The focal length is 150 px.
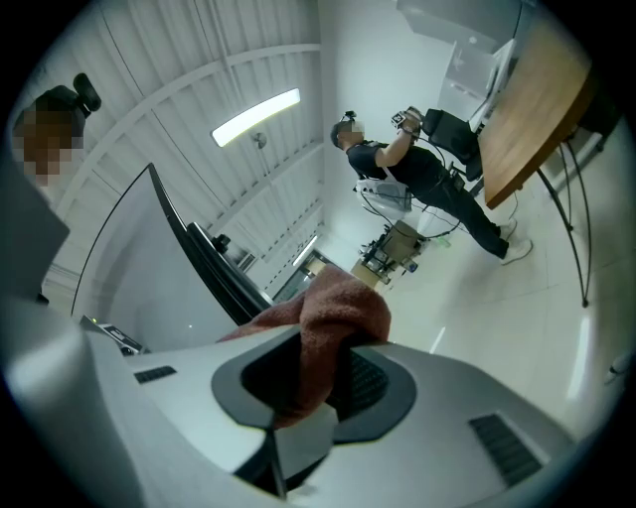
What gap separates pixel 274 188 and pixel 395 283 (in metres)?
3.034

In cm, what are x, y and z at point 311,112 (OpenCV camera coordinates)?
(-5.4, -231.8, 198.4)

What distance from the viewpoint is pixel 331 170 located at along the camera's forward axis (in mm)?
2981

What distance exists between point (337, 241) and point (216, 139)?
423.7 cm

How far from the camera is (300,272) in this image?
527.2cm

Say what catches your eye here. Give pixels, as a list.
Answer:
- cloth (332, 317)

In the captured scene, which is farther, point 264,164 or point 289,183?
point 289,183

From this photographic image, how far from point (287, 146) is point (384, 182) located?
2.063 m

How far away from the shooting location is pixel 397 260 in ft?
10.468

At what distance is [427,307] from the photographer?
1.354 m

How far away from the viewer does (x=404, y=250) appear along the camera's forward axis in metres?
2.805

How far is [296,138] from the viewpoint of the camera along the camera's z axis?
7.213 ft

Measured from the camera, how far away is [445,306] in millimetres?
1074

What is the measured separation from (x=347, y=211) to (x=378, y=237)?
104.0 cm

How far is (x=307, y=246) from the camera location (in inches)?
179.74

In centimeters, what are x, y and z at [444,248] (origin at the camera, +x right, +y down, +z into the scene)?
(180.6, -4.0, 171.9)

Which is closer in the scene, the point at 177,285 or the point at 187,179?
the point at 187,179

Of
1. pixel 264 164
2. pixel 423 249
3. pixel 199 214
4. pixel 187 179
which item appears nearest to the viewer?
pixel 187 179
